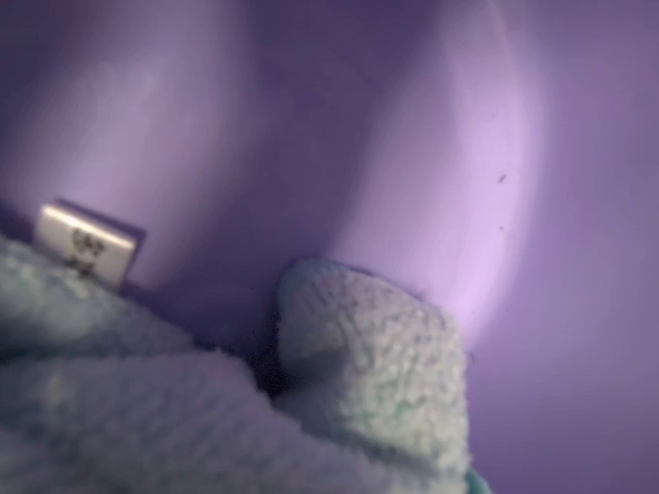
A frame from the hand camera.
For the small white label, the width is 0.010 metres.
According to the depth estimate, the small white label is 0.065 metres from the camera.
